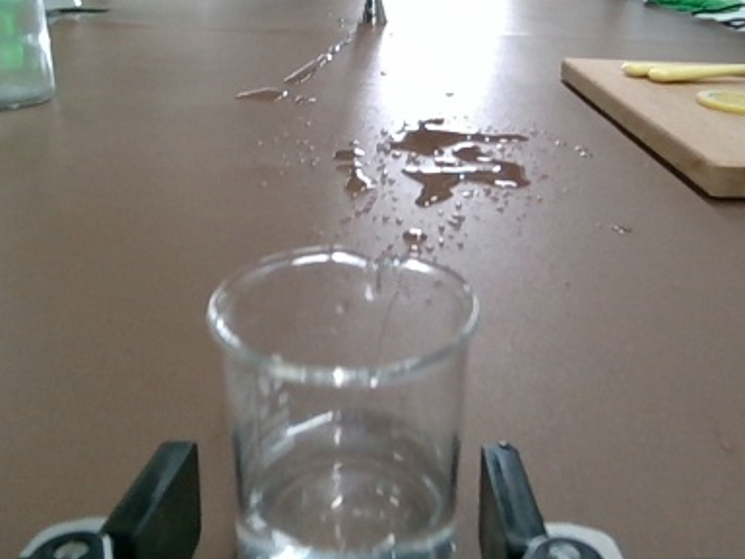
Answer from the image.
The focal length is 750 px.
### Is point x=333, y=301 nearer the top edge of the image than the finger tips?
Yes.

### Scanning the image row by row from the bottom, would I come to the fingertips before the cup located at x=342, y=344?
Yes.

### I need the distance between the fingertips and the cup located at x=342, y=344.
Roughly 0.032 m.

